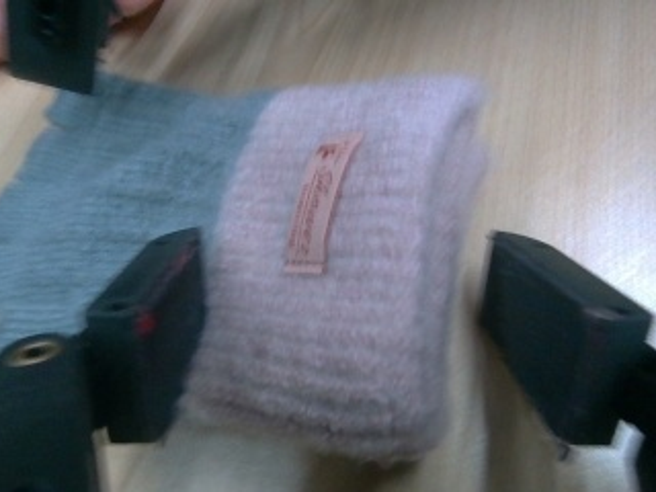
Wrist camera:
Query: If I'm looking through this camera, how far away is the spot at column 216, row 25? Roughly is fine. Tell me briefly.
Result: Approximately 0.20 metres.
Query: Tell me how far it is between the spot at column 579, row 398 and the spot at column 33, row 154. Roughly is fine. Tell me briefly.
Result: My estimate is 0.19 metres.
Query: Would the spot at column 242, row 333 be more than 0.2 metres from the camera in this shot?
Result: nope
Query: is the camera less than 0.04 metres away from the spot at column 579, row 398
Result: nope
